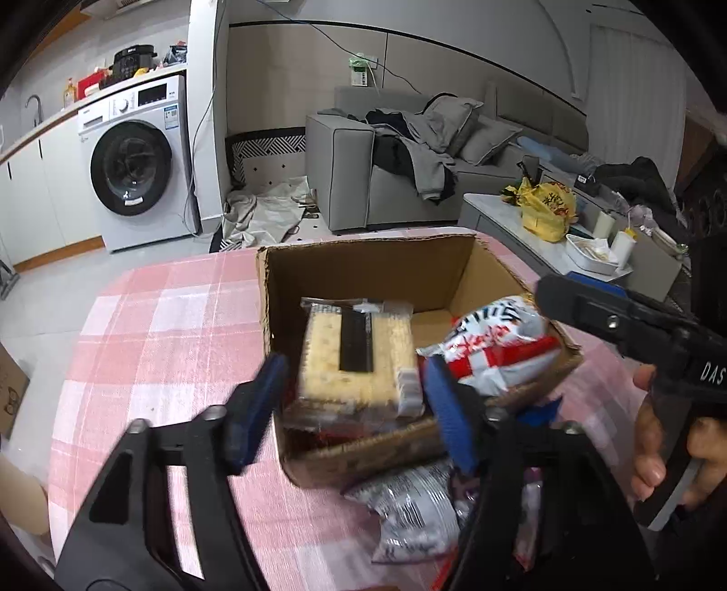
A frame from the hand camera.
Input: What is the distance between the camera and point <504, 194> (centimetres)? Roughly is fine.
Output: 127 centimetres.
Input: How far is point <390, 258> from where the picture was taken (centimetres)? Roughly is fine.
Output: 29 centimetres.
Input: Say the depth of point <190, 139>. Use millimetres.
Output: 1314 millimetres.
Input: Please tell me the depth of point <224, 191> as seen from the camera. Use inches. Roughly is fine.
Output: 70 inches.
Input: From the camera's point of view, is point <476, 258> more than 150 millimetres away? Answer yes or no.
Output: Yes.
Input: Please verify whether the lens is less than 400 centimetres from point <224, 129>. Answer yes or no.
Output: Yes.
